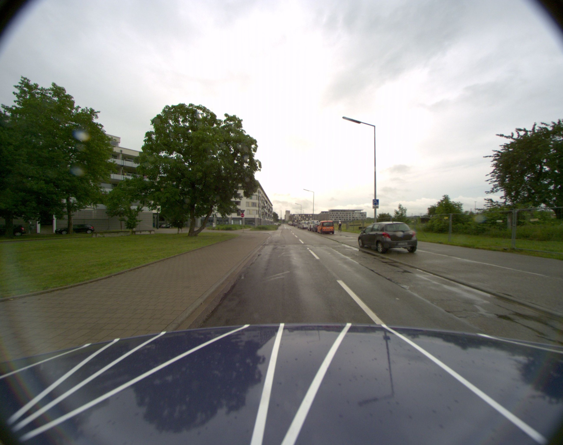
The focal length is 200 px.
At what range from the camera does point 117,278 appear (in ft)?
18.1

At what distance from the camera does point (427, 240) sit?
15.4m

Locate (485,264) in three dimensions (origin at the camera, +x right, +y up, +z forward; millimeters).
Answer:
(7552, -1476, 7356)

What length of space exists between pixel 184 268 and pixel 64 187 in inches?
726

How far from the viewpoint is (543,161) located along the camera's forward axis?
21701mm

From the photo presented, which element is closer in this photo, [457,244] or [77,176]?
[457,244]

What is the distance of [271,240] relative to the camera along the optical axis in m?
18.2

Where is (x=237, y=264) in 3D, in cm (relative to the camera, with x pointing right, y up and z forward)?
(-182, -159, 790)

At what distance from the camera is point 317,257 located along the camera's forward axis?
9.46m

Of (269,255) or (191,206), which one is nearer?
(269,255)

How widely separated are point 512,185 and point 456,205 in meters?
5.55

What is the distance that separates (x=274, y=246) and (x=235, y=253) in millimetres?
3766

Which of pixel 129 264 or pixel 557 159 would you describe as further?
pixel 557 159

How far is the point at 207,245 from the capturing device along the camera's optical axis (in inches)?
531

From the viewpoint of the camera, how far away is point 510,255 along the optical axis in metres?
8.87

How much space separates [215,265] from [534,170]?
101 ft

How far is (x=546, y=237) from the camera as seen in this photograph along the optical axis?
13354 mm

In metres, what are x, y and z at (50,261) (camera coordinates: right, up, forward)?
(-8.94, -1.41, 7.61)

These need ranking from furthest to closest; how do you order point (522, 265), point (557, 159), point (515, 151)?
point (515, 151), point (557, 159), point (522, 265)

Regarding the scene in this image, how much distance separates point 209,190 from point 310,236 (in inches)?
462

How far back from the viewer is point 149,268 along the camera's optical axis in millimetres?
6852

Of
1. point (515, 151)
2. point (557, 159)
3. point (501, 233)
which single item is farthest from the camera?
point (515, 151)

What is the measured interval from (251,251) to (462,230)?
71.3 feet
